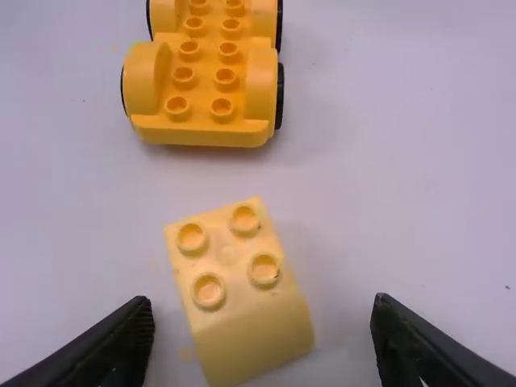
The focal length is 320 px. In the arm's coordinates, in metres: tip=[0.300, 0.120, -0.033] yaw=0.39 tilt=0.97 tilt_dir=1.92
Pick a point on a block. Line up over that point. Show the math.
Block: at (227, 256)
Spot straight below the gripper: (261, 313)
Error right in the image: about -0.010 m
Error up in the image: about 0.013 m
Image right, in the arm's axes = (cos(yaw), sin(yaw)) = (cos(0.39), sin(0.39)) = (0.925, 0.380)
Image up, in the arm's axes = (-sin(yaw), cos(yaw)) = (-0.380, 0.925)
Move = error right * image right + error up * image up = -0.010 * (0.925, 0.380) + 0.013 * (-0.380, 0.925) = (-0.014, 0.008) m
Goal = tip + move = (0.300, 0.120) + (-0.014, 0.008) = (0.286, 0.128) m
Length of the move = sqrt((-0.014)^2 + 0.008^2) = 0.016 m
Lined up before the move (within 0.02 m)? 0.016 < 0.02, so yes
